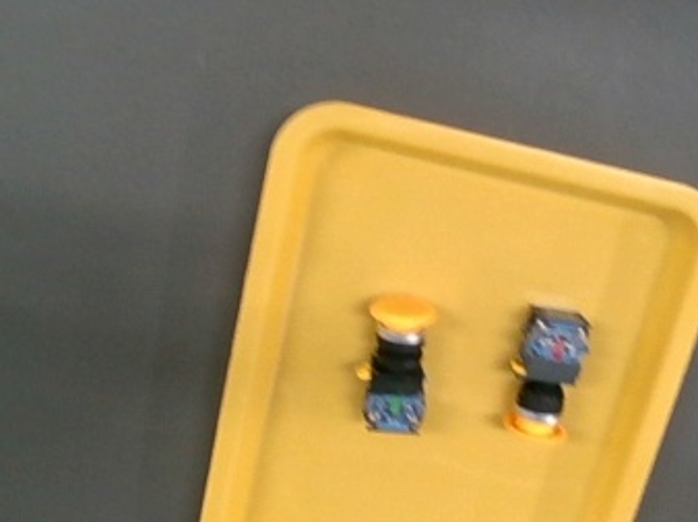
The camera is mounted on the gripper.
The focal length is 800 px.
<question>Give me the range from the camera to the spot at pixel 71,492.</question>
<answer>53.2cm</answer>
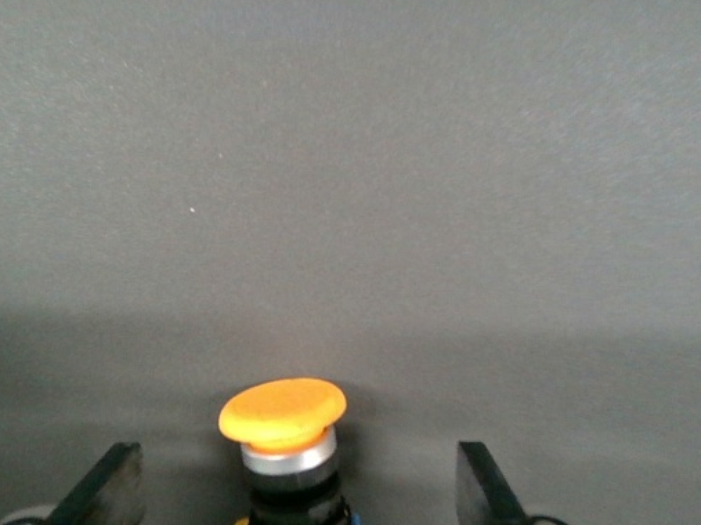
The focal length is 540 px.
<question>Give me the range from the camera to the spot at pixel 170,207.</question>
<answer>17.6cm</answer>
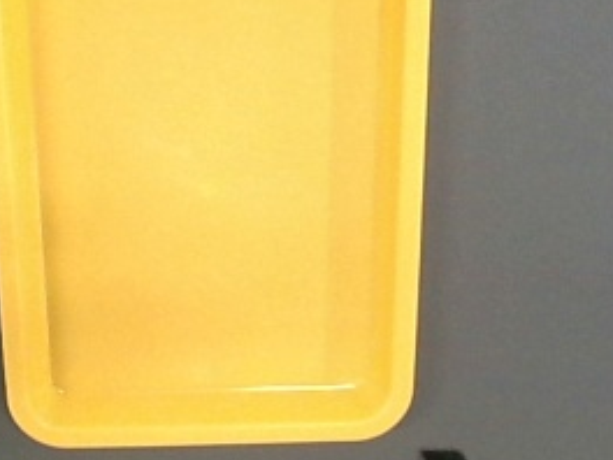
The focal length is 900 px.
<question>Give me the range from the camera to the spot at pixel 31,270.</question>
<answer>55.9cm</answer>
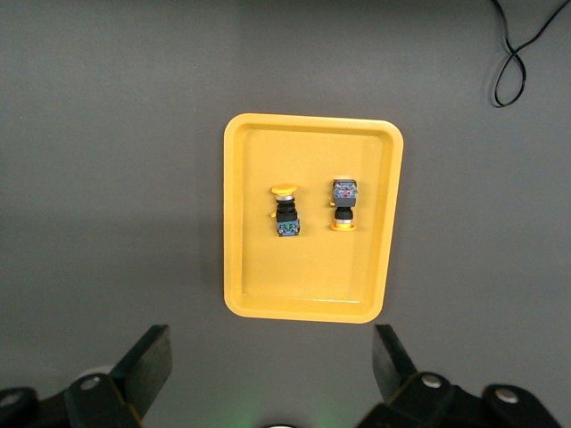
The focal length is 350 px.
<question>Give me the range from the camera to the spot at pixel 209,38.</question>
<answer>50.2cm</answer>
